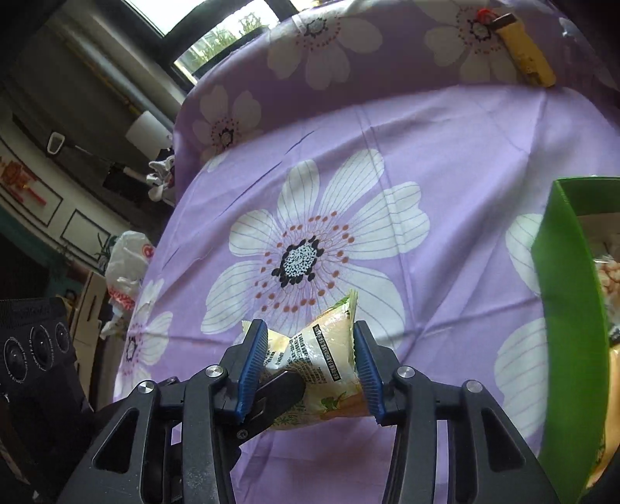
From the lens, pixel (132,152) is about 87 cm away.
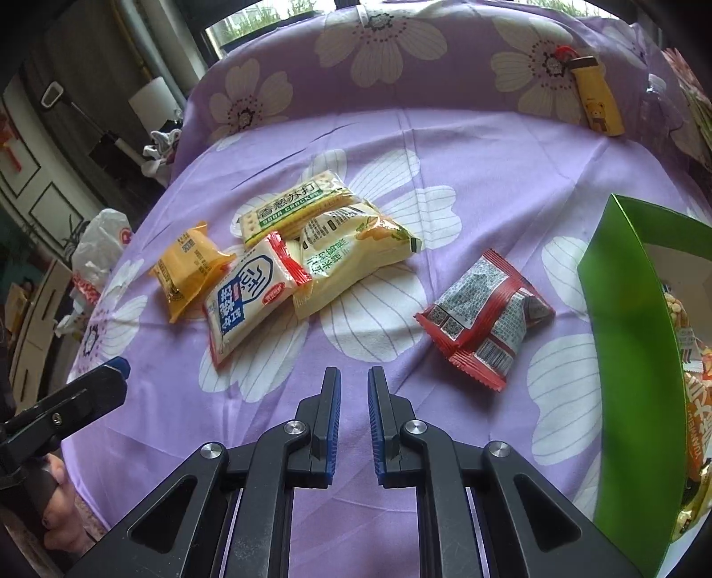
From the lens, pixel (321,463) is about 7 cm away.
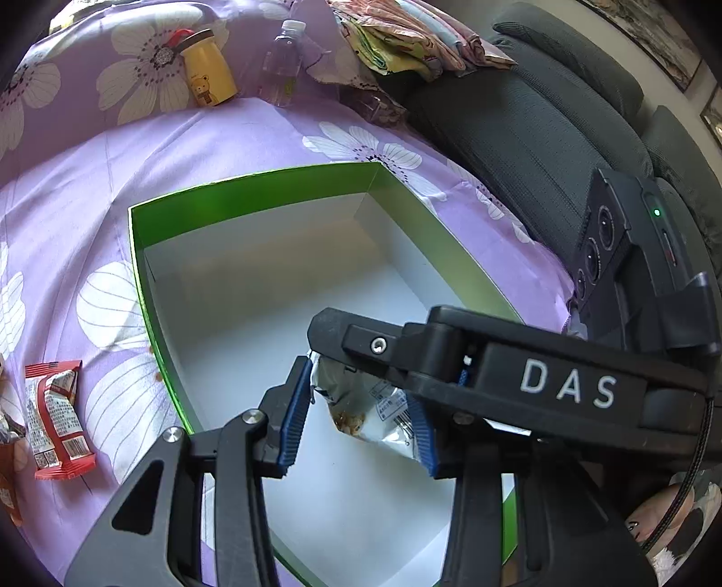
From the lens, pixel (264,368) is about 17 cm away.
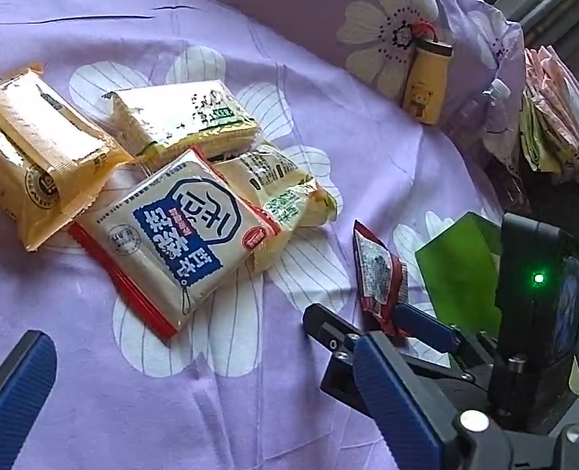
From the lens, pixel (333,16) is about 54 cm away.
